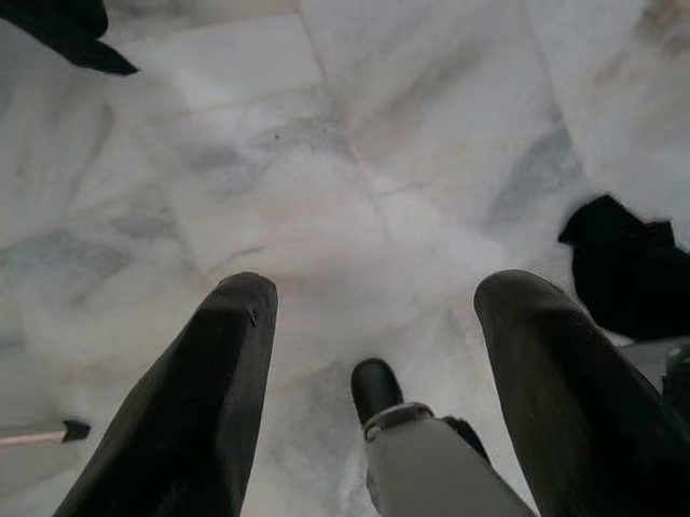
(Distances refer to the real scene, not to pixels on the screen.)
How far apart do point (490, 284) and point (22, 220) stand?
2.468 feet

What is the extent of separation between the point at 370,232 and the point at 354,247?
0.111 ft

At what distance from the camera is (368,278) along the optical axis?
66.4 cm

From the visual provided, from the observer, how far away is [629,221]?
68.5cm

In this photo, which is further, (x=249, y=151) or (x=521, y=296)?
(x=249, y=151)

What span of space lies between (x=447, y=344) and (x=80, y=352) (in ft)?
1.813

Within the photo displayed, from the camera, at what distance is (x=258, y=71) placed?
659mm

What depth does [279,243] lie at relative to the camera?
658 millimetres

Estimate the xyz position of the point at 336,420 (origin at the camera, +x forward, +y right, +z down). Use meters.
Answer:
(0.656, -0.021, 0.249)

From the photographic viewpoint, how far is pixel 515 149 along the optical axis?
26.98 inches

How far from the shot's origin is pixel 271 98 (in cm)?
66.0

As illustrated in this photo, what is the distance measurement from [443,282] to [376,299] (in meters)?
0.107

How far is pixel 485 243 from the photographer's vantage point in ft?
2.225

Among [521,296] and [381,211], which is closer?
[521,296]

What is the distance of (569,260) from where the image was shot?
2.260 feet

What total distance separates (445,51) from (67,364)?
748mm

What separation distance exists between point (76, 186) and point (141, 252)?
0.453 ft

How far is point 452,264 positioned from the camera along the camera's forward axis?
26.51 inches

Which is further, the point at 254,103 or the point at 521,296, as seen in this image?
the point at 254,103

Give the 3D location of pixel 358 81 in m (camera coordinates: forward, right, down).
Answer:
(0.670, 0.012, -0.271)

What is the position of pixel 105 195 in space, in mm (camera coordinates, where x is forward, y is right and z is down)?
(646, -367, -91)
